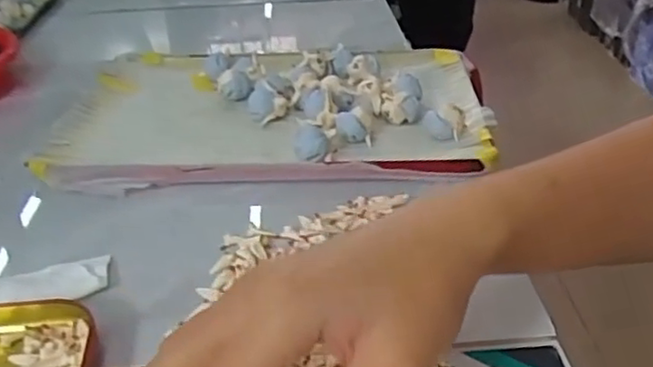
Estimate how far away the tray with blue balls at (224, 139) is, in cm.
48.4
